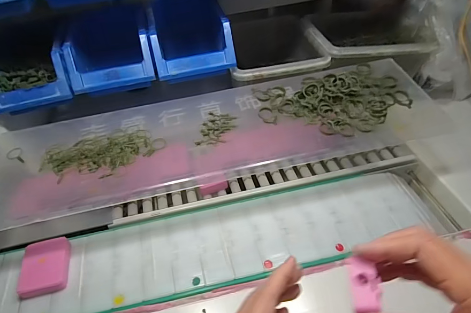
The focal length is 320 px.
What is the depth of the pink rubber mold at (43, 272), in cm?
41.7
